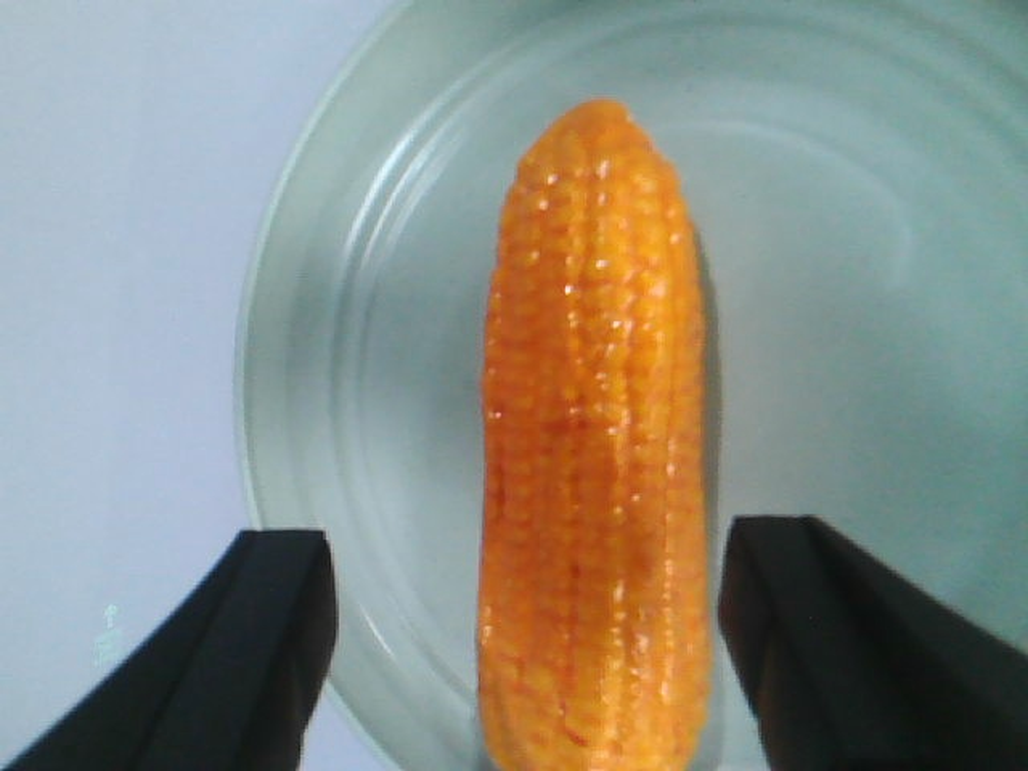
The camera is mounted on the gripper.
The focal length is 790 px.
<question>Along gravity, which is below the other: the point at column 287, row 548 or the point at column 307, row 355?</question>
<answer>The point at column 307, row 355</answer>
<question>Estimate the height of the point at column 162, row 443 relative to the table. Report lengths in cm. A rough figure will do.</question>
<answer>0 centimetres</answer>
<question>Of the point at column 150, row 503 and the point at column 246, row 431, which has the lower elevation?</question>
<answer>The point at column 150, row 503</answer>
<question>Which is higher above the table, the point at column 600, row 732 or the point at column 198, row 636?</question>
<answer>The point at column 198, row 636</answer>
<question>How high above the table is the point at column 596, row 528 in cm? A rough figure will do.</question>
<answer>4 centimetres</answer>
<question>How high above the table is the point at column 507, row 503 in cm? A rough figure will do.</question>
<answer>4 centimetres</answer>
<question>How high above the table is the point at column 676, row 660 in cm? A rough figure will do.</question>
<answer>4 centimetres</answer>
